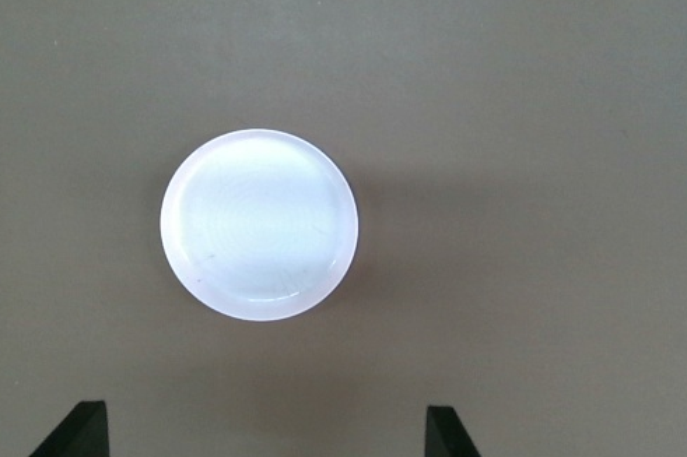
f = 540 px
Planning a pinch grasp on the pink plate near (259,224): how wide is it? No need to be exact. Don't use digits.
One hundred eighty-five millimetres.
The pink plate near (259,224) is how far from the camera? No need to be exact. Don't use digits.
Five hundred nineteen millimetres.
